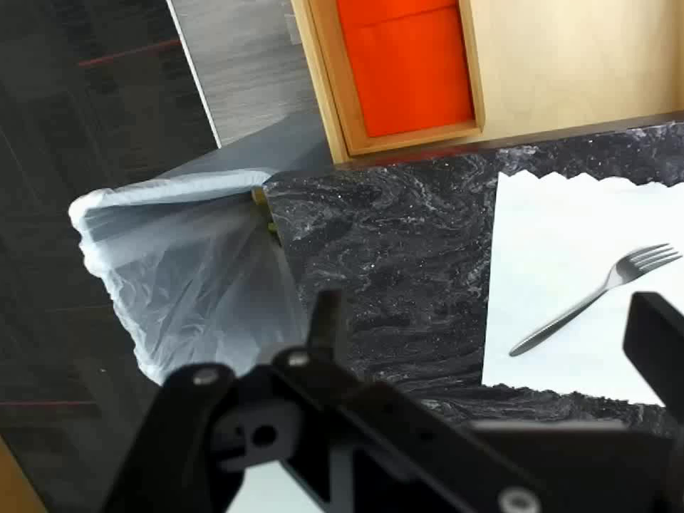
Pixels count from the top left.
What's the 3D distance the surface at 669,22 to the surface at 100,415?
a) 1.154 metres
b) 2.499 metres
b
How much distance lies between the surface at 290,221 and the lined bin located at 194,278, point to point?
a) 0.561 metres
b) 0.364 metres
a
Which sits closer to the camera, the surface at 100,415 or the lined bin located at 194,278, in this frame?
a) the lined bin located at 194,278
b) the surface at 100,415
a
